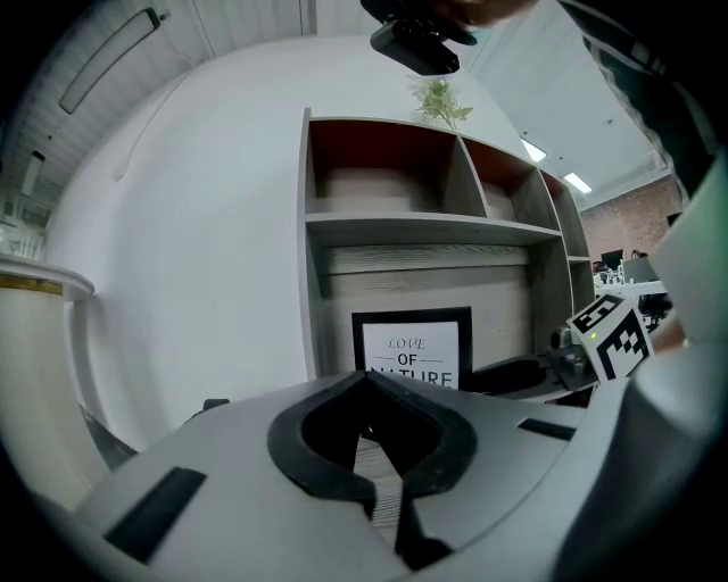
(1) I'd like the distance from the camera to pixel (320, 227). [centimeters] Roughly is fine. Answer in a sentence.
Solution: The camera is 24 centimeters from pixel (320, 227).
(2) Estimate the distance that separates pixel (393, 305) and pixel (223, 309). [centimeters] Roughly is fine. Tell me briefly.
Solution: roughly 39 centimeters
(3) how far away is pixel (274, 143) from the camera in this shot
[centimeters] Roughly is fine. Answer in a sentence.
Solution: Its depth is about 38 centimeters.
